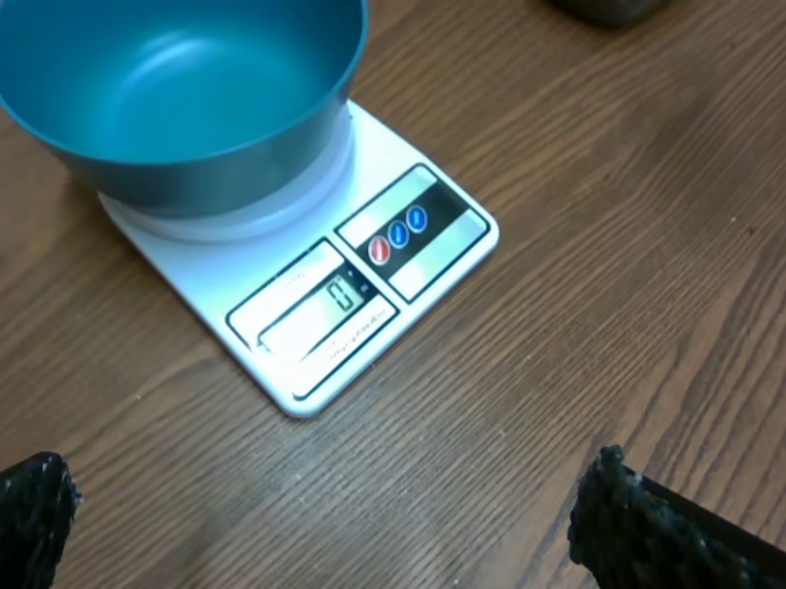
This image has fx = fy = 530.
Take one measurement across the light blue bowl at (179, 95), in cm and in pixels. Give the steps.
Real span: about 13.6 cm
Edge pixels: (5, 107), (341, 107)
Apparent span = 341 - 5 = 336 px
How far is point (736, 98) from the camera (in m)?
0.350
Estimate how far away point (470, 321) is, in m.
0.277
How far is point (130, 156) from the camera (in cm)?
27.4
